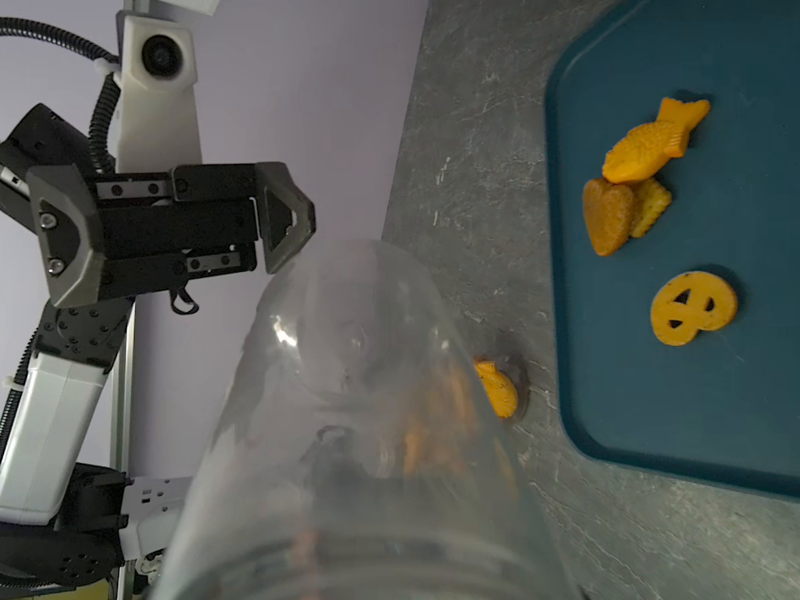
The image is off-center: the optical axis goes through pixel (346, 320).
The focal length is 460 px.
How is the heart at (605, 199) positioned relative to the camera? Give its x, y, z in cm, where the axes are x right, y down, z forward.
Answer:
(16.9, -6.9, 31.2)
Tell me the x, y and z of the fish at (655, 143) as seen from the camera, in cm, with x right, y down, z forward.
Answer:
(18.8, -9.7, 28.9)
